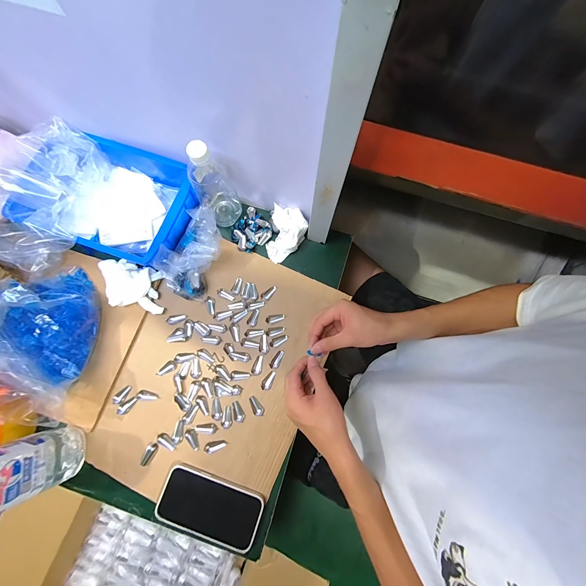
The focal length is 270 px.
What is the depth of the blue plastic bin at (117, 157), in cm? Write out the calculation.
Edges: (9, 200), (157, 252)
Physical size parallel to the image plane: about 31.2 cm
Apparent size = sqrt((157 - 9)^2 + (252 - 200)^2) = 157 px
Depth = focal length * physical size / apparent size = 270 * 31.2 / 157 = 53.7 cm
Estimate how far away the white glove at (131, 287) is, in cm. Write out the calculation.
Edges: (99, 262), (163, 313)
Physical size parallel to the image plane: about 15.9 cm
Apparent size = sqrt((163 - 99)^2 + (313 - 262)^2) = 82 px
Depth = focal length * physical size / apparent size = 270 * 15.9 / 82 = 52.4 cm
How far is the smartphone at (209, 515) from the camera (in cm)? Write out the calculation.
Edges: (162, 489), (257, 527)
Physical size parallel to the image plane: about 17.0 cm
Apparent size = sqrt((257 - 162)^2 + (527 - 489)^2) = 102 px
Depth = focal length * physical size / apparent size = 270 * 17.0 / 102 = 45.0 cm
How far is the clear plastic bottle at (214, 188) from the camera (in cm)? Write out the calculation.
Edges: (186, 145), (234, 224)
Physical size parallel to the image plane: about 17.3 cm
Apparent size = sqrt((234 - 186)^2 + (224 - 145)^2) = 92 px
Depth = focal length * physical size / apparent size = 270 * 17.3 / 92 = 50.8 cm
